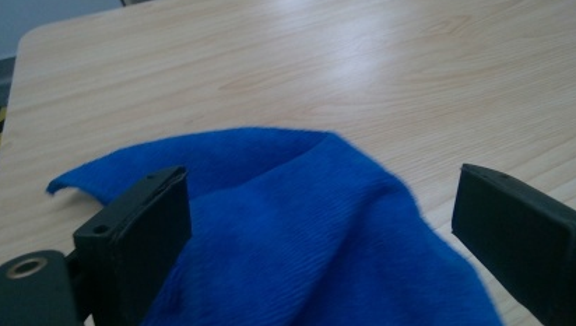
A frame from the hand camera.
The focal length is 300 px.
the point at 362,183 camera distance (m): 0.15
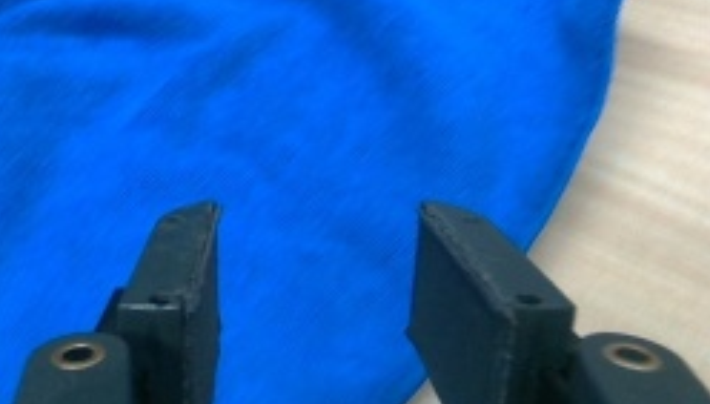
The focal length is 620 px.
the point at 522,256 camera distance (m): 0.09
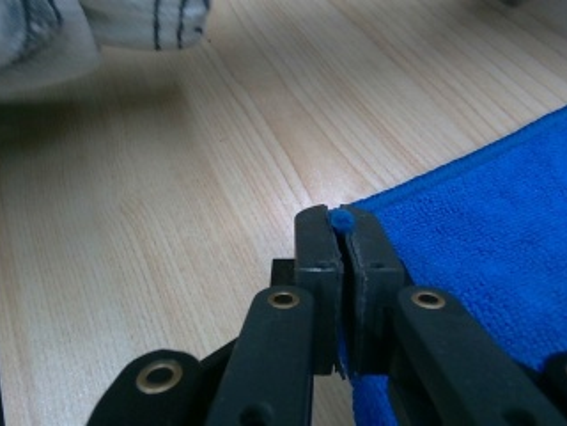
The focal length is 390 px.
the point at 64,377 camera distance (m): 0.12
